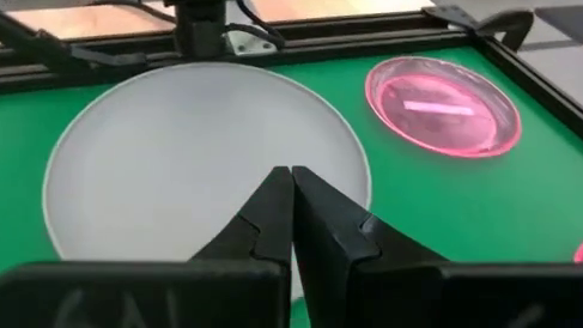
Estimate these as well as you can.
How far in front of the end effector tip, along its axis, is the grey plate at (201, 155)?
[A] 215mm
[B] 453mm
[A] 215mm
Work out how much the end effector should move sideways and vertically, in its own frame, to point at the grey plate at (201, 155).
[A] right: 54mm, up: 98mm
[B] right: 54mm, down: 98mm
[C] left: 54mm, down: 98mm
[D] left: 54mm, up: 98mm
[C] left: 54mm, down: 98mm
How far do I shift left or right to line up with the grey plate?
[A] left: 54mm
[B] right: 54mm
[A] left: 54mm
